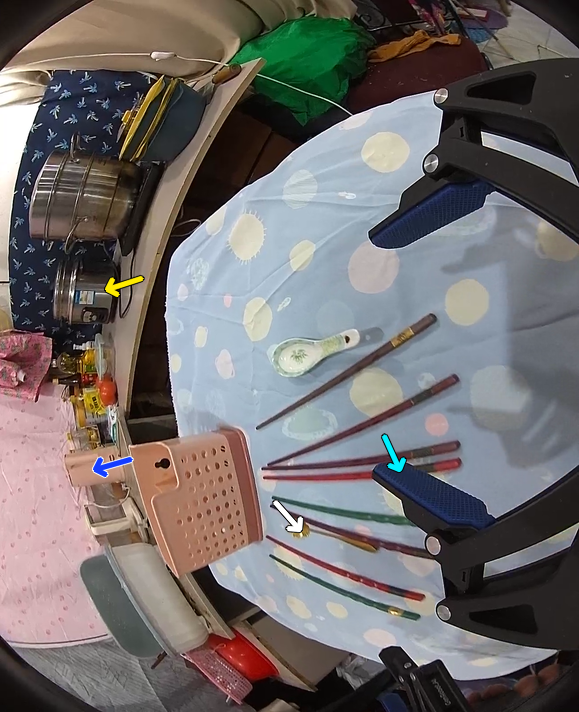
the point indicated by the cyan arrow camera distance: 3.9 in
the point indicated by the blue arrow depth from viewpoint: 29.7 in
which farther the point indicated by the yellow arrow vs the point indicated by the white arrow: the point indicated by the yellow arrow
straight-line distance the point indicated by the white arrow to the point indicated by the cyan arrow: 9.8 in
